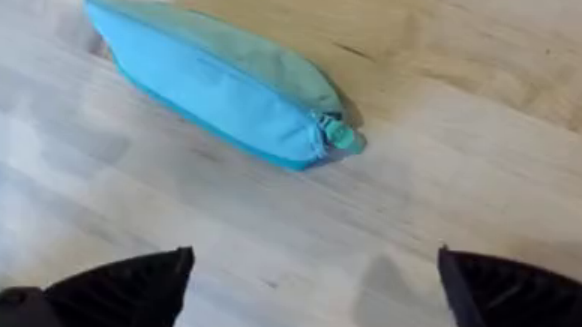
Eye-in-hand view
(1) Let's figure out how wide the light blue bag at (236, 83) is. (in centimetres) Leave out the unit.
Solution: 8.5
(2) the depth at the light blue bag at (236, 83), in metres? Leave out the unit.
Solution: 0.406
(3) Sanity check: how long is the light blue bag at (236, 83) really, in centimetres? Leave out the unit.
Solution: 24.4
